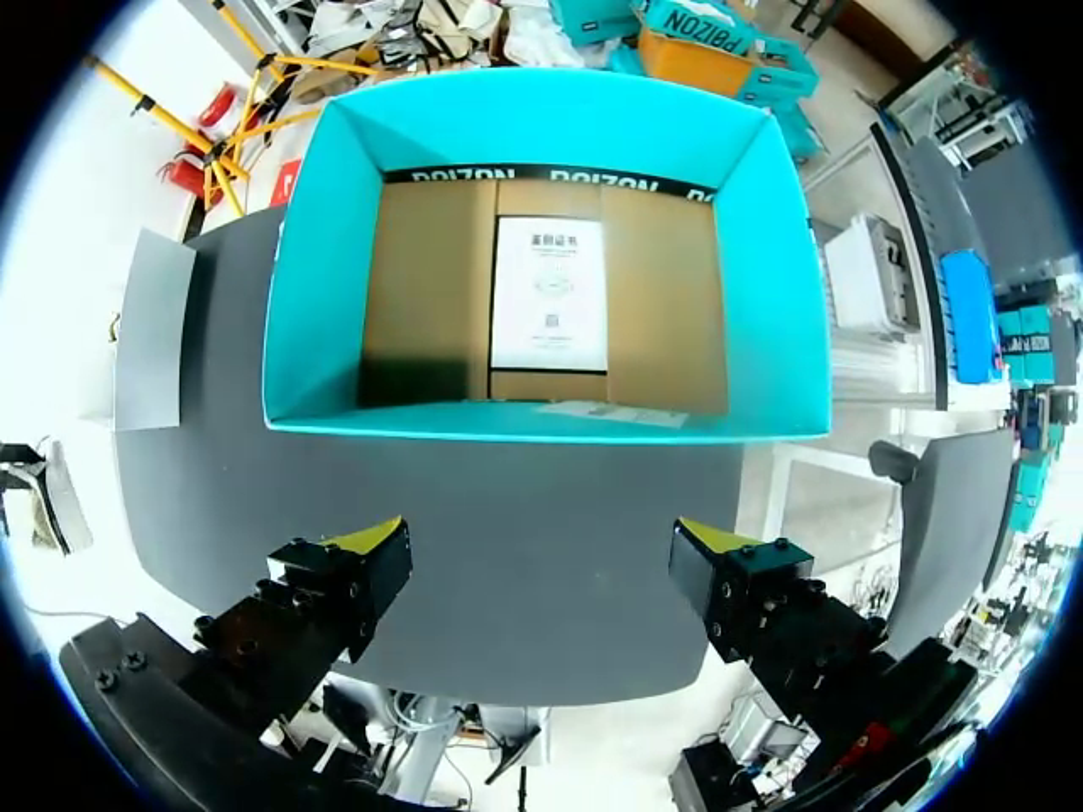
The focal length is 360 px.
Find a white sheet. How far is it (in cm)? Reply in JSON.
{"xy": [550, 293], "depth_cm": 34.7}
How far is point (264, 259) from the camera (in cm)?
34.1
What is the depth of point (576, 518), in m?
0.35
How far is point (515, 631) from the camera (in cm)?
35.3
